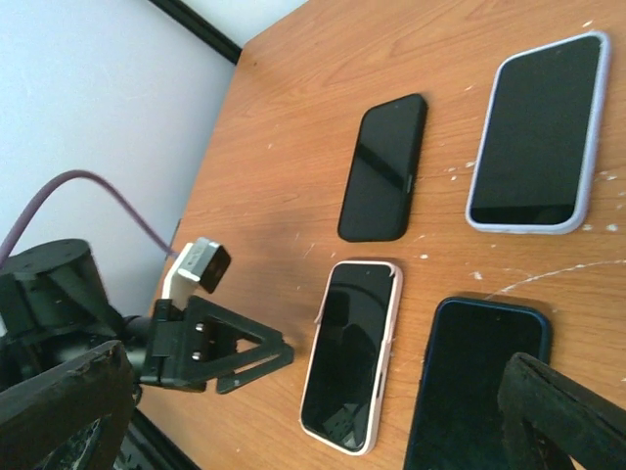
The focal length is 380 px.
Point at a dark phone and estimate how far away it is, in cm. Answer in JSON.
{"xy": [344, 362], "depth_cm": 31.8}
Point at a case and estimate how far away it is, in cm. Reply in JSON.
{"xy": [585, 178], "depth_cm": 23.7}
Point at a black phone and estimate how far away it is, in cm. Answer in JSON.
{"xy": [381, 180], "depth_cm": 36.3}
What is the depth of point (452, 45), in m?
0.375
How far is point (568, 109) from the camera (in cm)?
25.9
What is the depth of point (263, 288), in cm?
45.3
